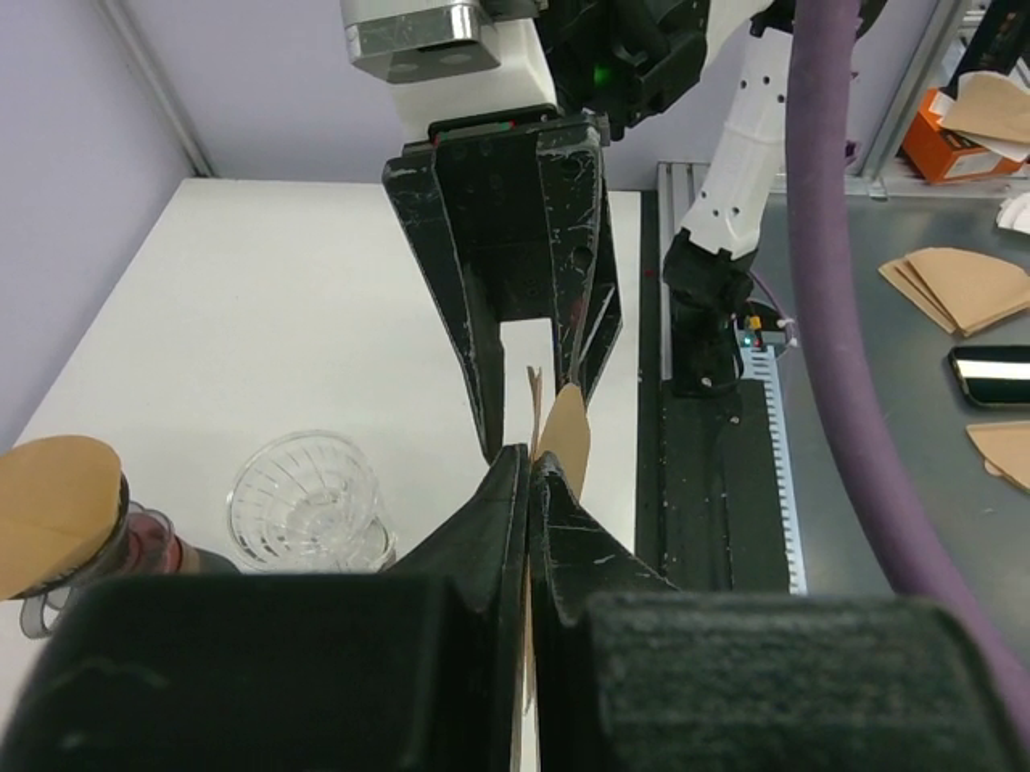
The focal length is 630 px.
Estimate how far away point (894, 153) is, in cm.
85.2
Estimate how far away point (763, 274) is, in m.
0.803
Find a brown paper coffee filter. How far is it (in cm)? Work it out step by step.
Position in the image: (58, 481)
Edge pixels: (60, 438), (60, 573)
Span in the image = 573 − 438 = 135 px
Real span ≈ 9.3 cm
Distance = focal length × real span / span in the image = 630 × 9.3 / 135 = 43.4 cm
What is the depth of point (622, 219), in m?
0.875
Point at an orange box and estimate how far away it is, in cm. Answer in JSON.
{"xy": [942, 153], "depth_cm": 83.9}
